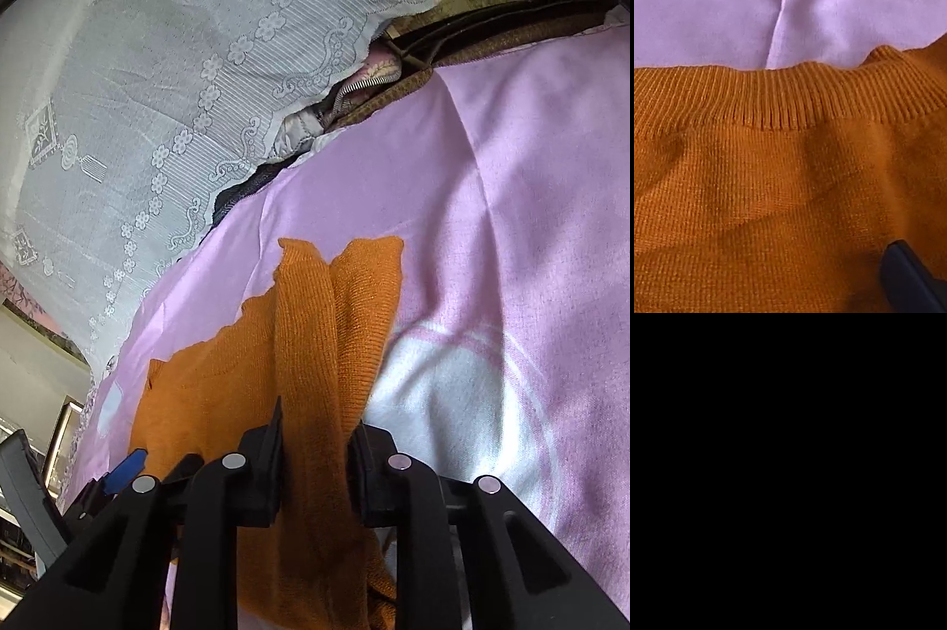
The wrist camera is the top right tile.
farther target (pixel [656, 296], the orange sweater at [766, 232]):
The orange sweater at [766, 232]
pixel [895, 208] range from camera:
12 cm
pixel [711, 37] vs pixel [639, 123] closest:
Pixel [639, 123]
